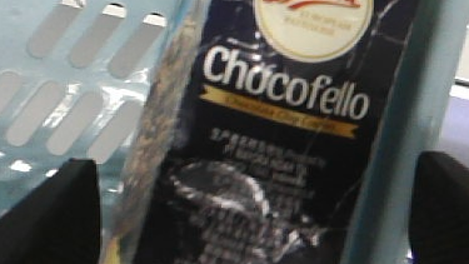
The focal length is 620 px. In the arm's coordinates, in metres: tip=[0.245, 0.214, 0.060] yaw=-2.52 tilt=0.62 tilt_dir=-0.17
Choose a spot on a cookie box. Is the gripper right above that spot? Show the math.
Cookie box: pixel (278, 143)
Where the gripper would land: (255, 206)
Offset right in the picture ≈ 0.004 m
Offset up in the picture ≈ 0.013 m
Picture right, in the arm's axes = (cos(yaw), sin(yaw)) = (cos(-2.52), sin(-2.52)) = (-0.813, -0.582)
Picture up, in the arm's axes = (-sin(yaw), cos(yaw)) = (0.582, -0.813)
Move = offset right × picture right + offset up × picture up = 0.004 × (-0.813, -0.582) + 0.013 × (0.582, -0.813) = (0.004, -0.013) m
Goal = tip + move = (0.245, 0.214) + (0.004, -0.013) = (0.249, 0.201) m
Distance to move = √(0.004² + (-0.013)²) = 0.014 m
Lined up (within 0.02 m)? 0.014 < 0.02, so yes
